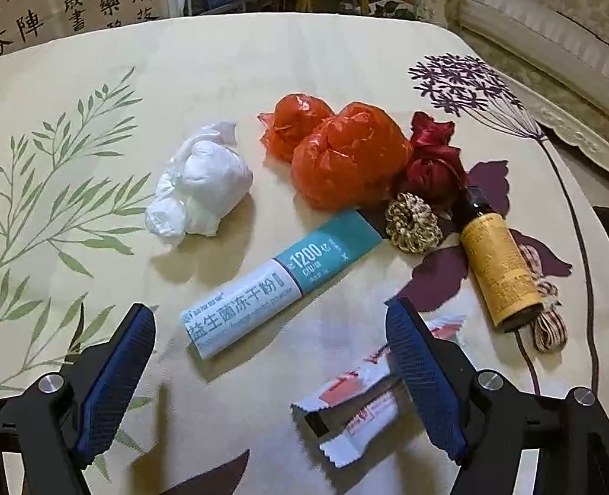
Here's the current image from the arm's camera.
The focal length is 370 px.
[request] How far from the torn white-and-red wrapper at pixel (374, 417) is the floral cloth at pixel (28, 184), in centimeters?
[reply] 22.3
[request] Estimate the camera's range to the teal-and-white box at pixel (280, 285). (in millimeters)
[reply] 140
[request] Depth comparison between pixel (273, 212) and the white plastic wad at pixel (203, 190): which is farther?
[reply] pixel (273, 212)
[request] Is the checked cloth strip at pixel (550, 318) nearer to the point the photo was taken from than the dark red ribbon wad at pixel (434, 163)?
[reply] yes
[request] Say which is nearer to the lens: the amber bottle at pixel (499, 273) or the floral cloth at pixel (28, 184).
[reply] amber bottle
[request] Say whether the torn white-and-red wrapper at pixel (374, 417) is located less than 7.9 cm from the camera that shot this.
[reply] no
